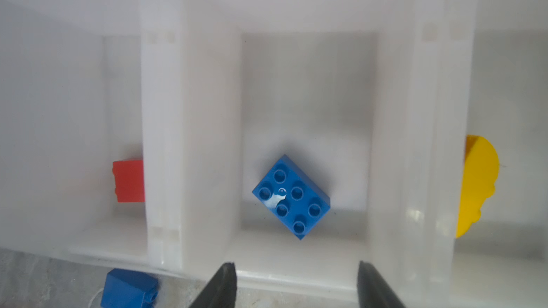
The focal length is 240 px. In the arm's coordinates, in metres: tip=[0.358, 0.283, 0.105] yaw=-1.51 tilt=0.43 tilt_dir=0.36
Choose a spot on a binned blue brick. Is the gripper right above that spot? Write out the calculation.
Binned blue brick: pixel (291, 196)
Spot straight below the gripper: (317, 215)
Gap right in the image ≈ -0.017 m
Gap up in the image ≈ 0.012 m
Image right, in the arm's axes = (cos(yaw), sin(yaw)) = (cos(-1.51), sin(-1.51)) = (0.061, -0.998)
Image up, in the arm's axes = (-sin(yaw), cos(yaw)) = (0.998, 0.061)
Move = gap right × image right + gap up × image up = -0.017 × (0.061, -0.998) + 0.012 × (0.998, 0.061) = (0.011, 0.018) m
New position = tip + move = (0.358, 0.283) + (0.011, 0.018) = (0.369, 0.301) m
Distance to move = √(0.011² + 0.018²) = 0.021 m
Lined up (within 0.02 m)? 0.021 ≥ 0.02, so no
